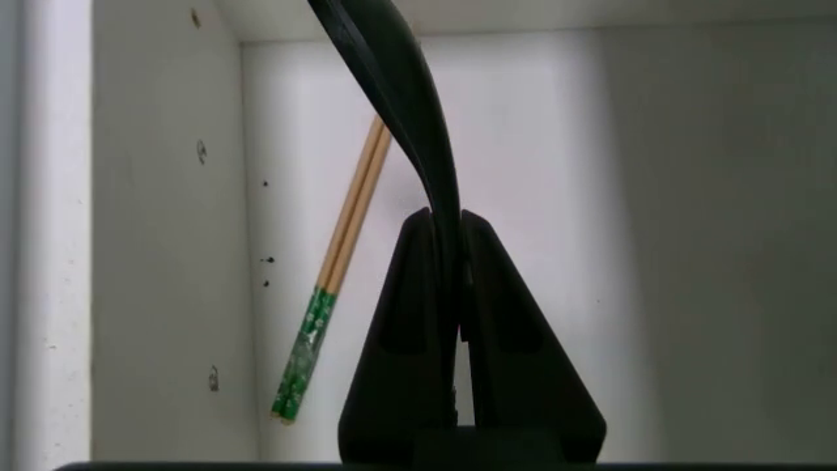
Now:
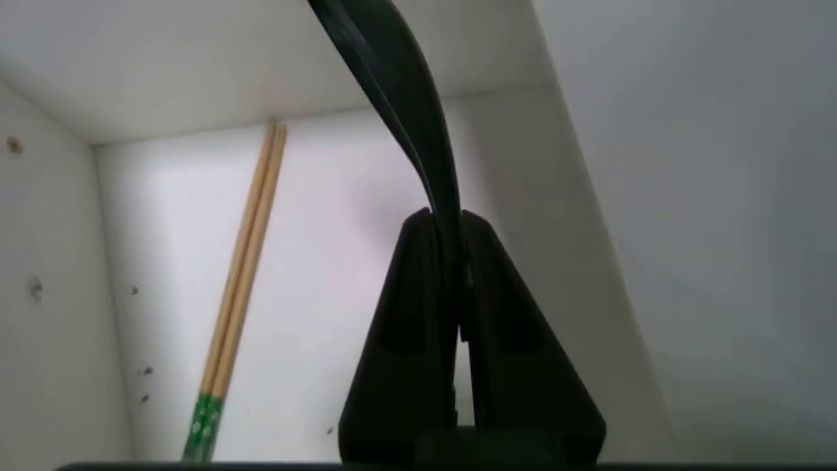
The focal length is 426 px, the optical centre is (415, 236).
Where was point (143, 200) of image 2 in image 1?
[281, 100]
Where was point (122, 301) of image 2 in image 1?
[254, 192]
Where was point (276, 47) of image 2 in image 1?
out of view
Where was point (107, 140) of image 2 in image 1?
[256, 39]
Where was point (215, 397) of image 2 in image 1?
[329, 292]
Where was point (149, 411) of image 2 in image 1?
[269, 296]
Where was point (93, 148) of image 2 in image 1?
[241, 45]
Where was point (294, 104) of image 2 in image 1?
[435, 19]
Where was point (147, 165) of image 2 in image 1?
[287, 67]
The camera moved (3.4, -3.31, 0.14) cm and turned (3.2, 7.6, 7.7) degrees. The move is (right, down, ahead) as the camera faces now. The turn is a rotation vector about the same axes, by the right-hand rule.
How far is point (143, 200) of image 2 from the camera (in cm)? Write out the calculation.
Match in image 1: (281, 100)
Lens distortion: small
Without the rotation = (281, 100) rotated by (-3.2, -7.6, -7.7) degrees = (202, 143)
Parallax in x = 202 − 143 = 59 px
Pixels from centre = 202 − 415 = -213 px
Depth = (focal length × move right − pixels from centre × move ahead) ÷ parallax = (426 × 3.4 − (-213) × 0.14) ÷ 59 = (1448.4 − (-29.82)) ÷ 59 = 1478.22 ÷ 59 = 25.1 cm
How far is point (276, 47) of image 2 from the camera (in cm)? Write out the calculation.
Match in image 1: out of view, so can't triangulate
Depth by eye ≈ 20.5 cm
